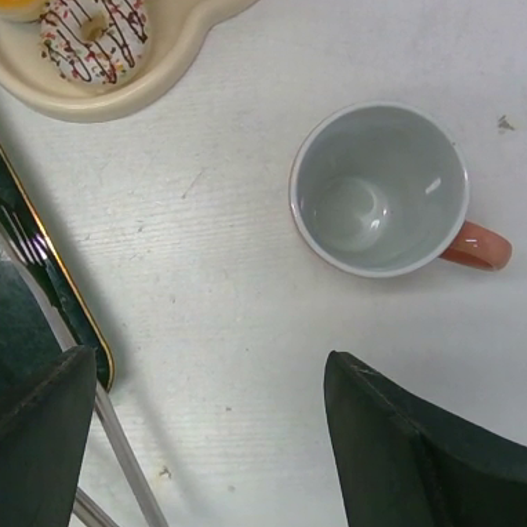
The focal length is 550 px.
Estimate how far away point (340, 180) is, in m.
0.337
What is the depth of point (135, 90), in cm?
34.3
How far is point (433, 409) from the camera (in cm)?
10.0
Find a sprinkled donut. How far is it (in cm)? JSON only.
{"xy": [94, 21], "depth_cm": 33.0}
